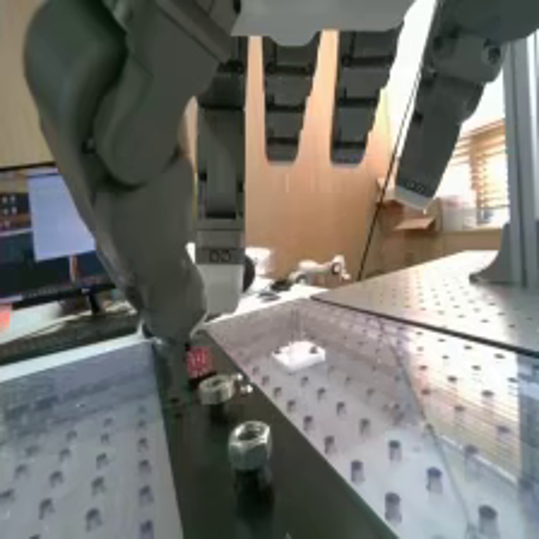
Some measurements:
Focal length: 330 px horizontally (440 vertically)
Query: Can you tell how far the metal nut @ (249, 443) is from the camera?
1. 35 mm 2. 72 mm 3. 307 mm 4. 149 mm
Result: 4. 149 mm
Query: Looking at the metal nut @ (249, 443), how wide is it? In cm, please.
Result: 1.9 cm
